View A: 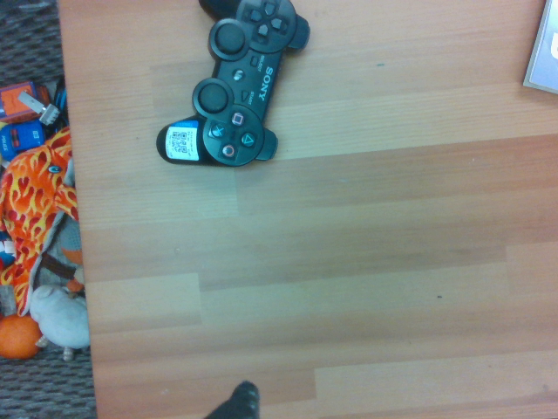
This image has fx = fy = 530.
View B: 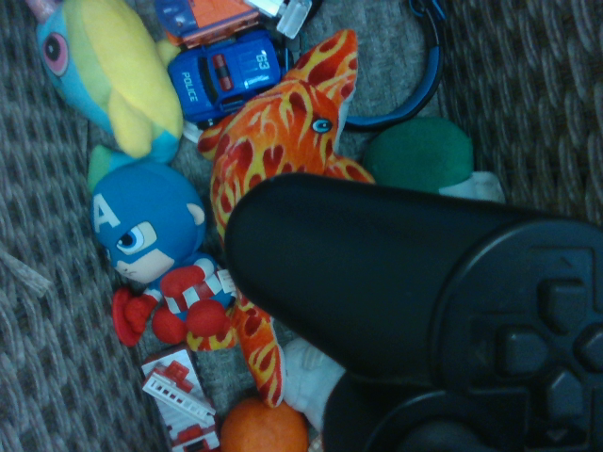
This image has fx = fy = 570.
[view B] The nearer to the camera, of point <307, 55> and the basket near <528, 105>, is the basket near <528, 105>.
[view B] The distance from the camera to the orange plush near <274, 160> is 406 mm.
